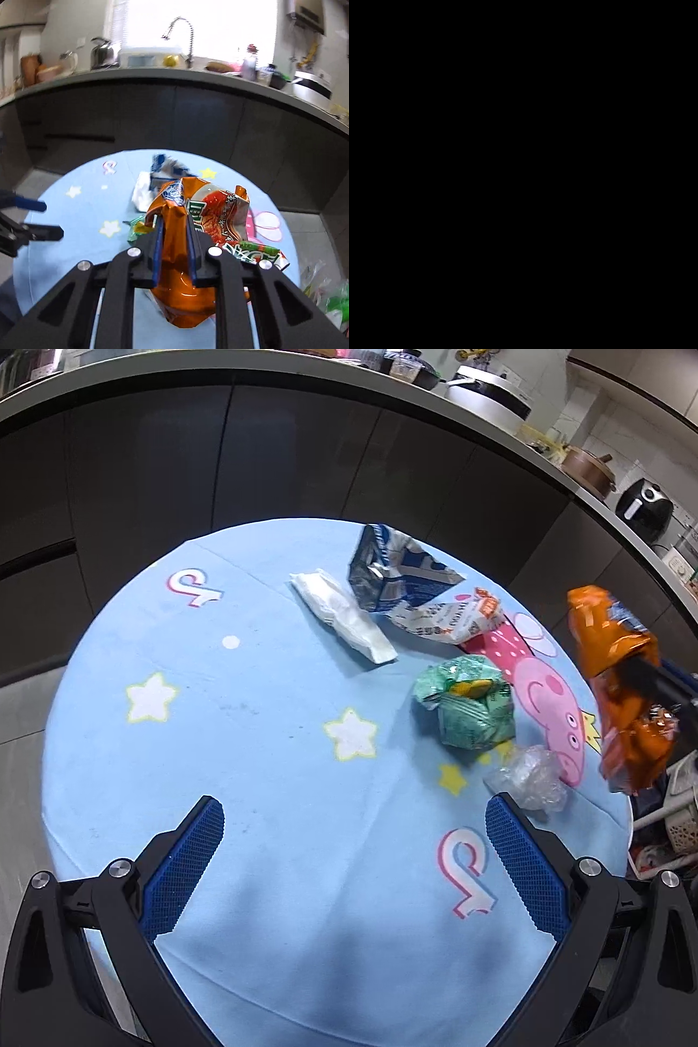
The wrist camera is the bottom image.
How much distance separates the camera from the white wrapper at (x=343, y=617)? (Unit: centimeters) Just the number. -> 26.5
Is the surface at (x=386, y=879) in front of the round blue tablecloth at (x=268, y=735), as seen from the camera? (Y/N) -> Y
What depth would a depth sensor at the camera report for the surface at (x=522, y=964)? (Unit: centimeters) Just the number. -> 14.8
